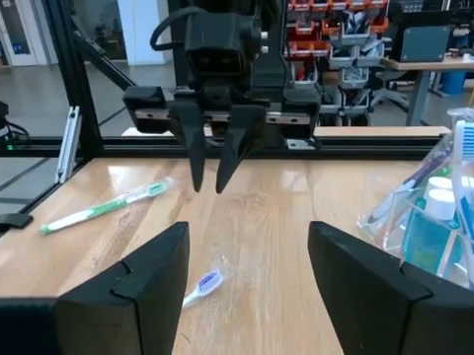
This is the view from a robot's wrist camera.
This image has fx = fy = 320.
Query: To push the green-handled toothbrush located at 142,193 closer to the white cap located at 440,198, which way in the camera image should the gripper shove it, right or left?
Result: Right.
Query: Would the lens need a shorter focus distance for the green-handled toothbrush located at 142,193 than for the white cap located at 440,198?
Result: No.
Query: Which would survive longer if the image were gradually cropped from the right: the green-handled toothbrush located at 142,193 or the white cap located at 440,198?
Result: The green-handled toothbrush.
